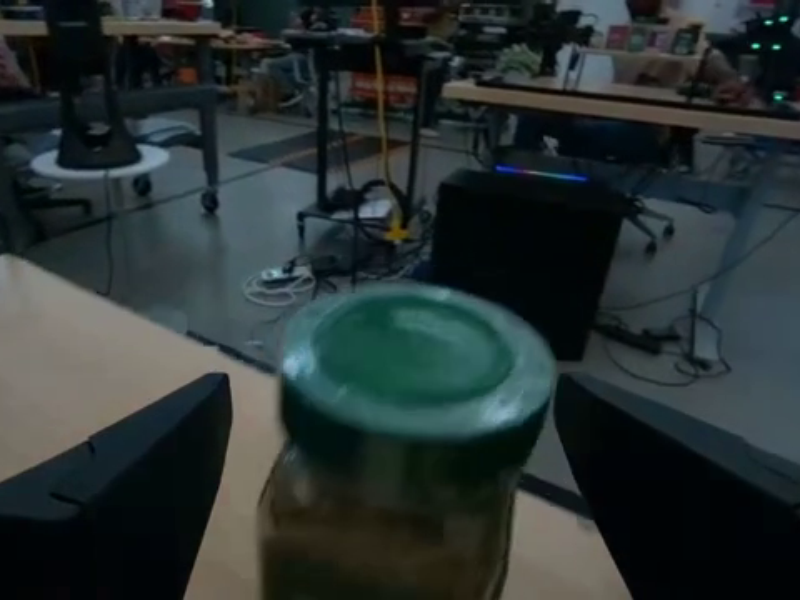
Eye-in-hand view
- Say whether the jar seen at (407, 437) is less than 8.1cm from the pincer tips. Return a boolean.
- true
